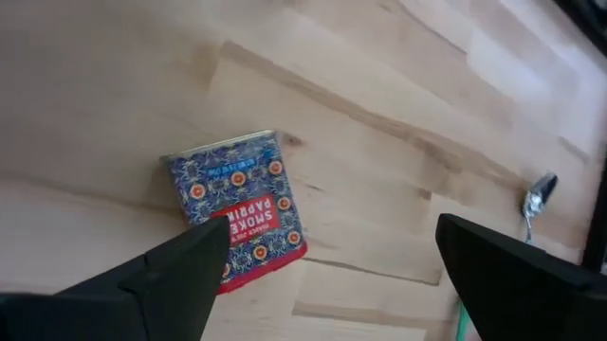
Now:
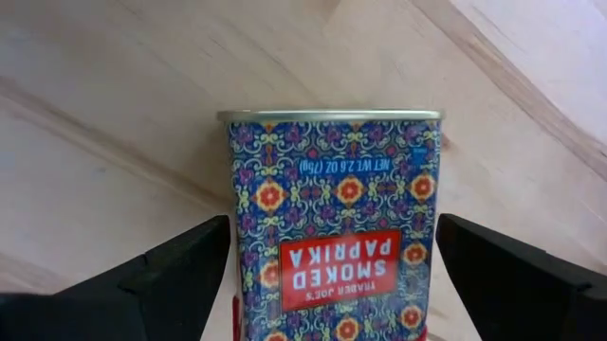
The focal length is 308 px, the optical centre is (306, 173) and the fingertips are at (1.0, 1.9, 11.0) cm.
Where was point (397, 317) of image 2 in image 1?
[286, 239]
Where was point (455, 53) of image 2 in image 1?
[288, 90]
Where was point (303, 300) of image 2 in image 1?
[231, 242]
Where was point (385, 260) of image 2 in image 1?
[270, 210]
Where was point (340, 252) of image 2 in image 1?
[243, 211]
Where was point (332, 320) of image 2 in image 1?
[250, 249]
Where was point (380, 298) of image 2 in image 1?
[273, 231]
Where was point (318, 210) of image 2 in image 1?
[225, 192]
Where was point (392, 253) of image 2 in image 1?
[272, 205]
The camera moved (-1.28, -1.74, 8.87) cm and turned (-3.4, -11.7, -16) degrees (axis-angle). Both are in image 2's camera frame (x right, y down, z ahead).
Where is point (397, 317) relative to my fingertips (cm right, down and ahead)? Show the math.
Match in image 1: (286, 239)
Lens distortion: small
Corrected for the turn = (286, 239) rotated by (3.4, 11.7, 16) degrees = (333, 221)
Parallax in y = 221 - 317 = -96 px
Pixels from centre = 221 - 173 = 48 px
Depth = (focal length * move down - pixels from centre * move ahead) / parallax = (308 * (-1.74) - 48 * 8.87) / (-96) = (-535.92 - 425.76) / (-96) = -961.68 / (-96) = 10.0 cm
Right of the camera = (x - centre x) * depth / focal length = (397 - 306) * 10.0 / 308 = 3.0 cm
Down from the camera = (y - centre y) * depth / focal length = (317 - 173) * 10.0 / 308 = 4.7 cm
Offset = (right, down, depth) - fingertips = (3.0, 4.7, 10.0) - (1.0, 1.9, 11.0) = (2.0, 2.8, -1.0) cm
Would the fingertips close on that exact spot? no
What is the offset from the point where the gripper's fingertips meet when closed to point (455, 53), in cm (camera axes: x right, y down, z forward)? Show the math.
Match in image 1: (288, 90)
Lens distortion: small
Corrected for the turn = (288, 90) rotated by (3.4, 11.7, 16) degrees = (378, 76)
Parallax in x = 378 - 455 = -77 px
Pixels from centre = 378 - 306 = 72 px
Depth = (focal length * move right - pixels from centre * move ahead) / parallax = (308 * (-1.28) - 72 * 8.87) / (-77) = (-394.24 - 638.64) / (-77) = -1032.88 / (-77) = 13.4 cm
Right of the camera = (x - centre x) * depth / focal length = (455 - 306) * 13.4 / 308 = 6.5 cm
Down from the camera = (y - centre y) * depth / focal length = (53 - 173) * 13.4 / 308 = -5.2 cm
Offset = (right, down, depth) - fingertips = (6.5, -5.2, 13.4) - (1.0, 1.9, 11.0) = (5.5, -7.1, 2.4) cm
Would the fingertips close on that exact spot? no
